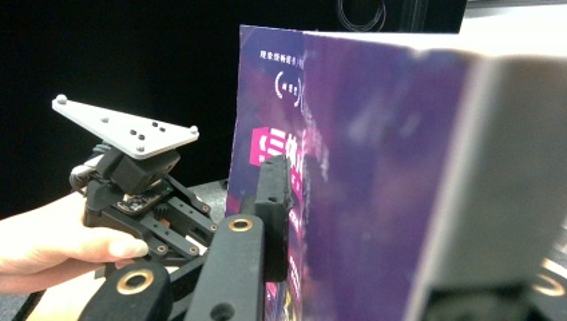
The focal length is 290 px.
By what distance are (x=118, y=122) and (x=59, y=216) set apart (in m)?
0.085

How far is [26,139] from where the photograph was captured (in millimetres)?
1027

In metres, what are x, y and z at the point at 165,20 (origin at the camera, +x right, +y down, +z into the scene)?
(-0.423, -0.503, 1.041)

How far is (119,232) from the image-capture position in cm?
20.3

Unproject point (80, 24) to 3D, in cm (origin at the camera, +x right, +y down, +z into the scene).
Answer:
(-66.0, -44.4, 94.4)

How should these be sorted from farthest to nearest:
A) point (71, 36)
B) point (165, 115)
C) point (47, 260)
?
point (165, 115) → point (71, 36) → point (47, 260)

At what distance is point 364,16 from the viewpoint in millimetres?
1394

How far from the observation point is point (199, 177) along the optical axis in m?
1.418

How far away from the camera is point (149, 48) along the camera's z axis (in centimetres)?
105.9

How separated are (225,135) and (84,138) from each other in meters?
0.557

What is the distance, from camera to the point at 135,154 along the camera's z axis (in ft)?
0.615

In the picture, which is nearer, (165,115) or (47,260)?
(47,260)

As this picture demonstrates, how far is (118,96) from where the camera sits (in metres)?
1.084

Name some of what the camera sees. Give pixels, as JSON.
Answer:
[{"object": "raised purple magazine", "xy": [373, 174]}]

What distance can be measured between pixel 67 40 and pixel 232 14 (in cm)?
57.2

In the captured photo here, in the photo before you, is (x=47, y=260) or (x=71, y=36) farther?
(x=71, y=36)

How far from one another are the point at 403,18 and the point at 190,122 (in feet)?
3.493

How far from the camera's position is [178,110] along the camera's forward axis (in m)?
1.211
